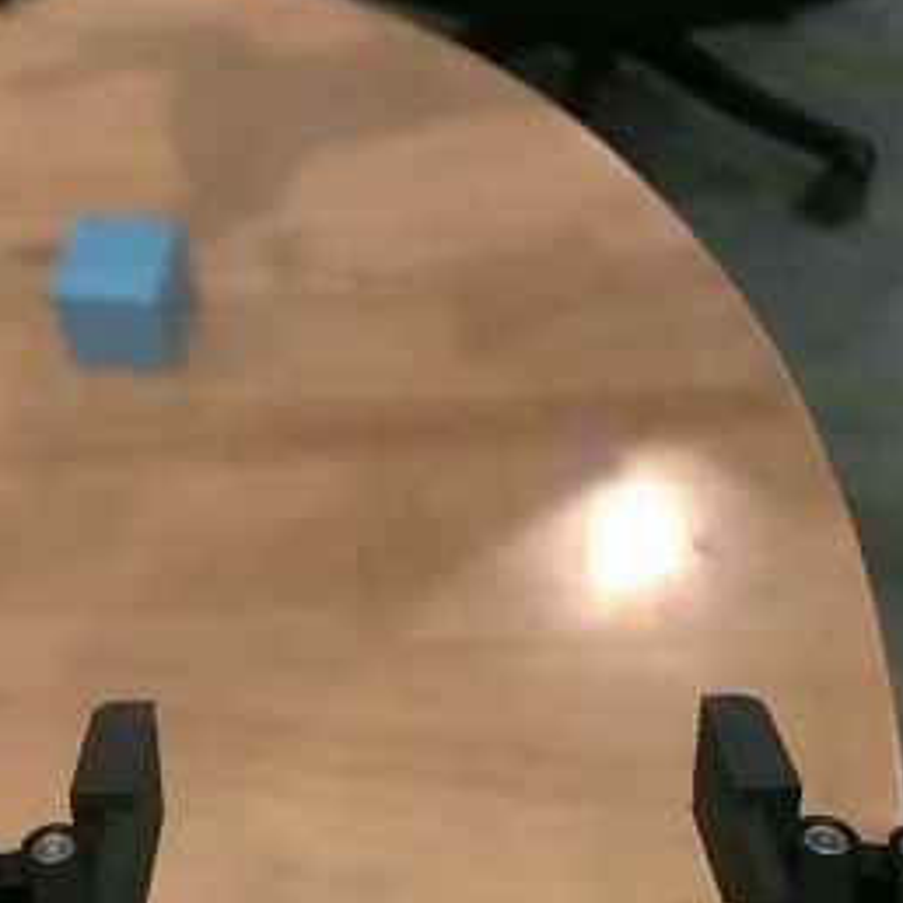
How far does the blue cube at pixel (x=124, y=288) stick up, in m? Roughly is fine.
0.03

